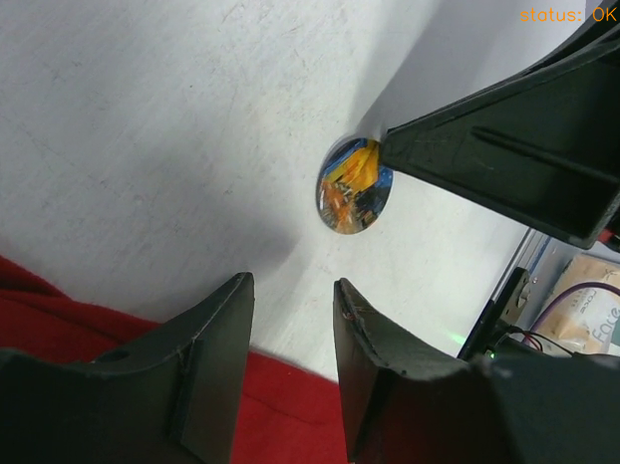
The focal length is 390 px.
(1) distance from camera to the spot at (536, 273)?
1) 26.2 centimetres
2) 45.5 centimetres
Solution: 2
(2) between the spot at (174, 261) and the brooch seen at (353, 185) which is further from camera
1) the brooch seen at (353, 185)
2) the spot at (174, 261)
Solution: 1
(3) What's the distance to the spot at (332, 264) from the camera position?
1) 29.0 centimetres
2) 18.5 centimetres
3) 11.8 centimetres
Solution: 2
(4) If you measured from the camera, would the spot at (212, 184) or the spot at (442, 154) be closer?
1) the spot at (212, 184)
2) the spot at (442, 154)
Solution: 1
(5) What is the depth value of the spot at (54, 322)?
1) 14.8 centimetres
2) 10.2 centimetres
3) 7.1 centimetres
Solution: 2
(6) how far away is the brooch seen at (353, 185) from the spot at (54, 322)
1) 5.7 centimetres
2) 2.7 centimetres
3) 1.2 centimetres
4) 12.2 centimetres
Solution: 4
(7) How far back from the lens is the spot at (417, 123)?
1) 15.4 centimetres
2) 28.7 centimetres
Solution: 1
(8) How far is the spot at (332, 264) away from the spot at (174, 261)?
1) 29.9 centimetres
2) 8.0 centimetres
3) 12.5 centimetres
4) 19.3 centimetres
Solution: 2
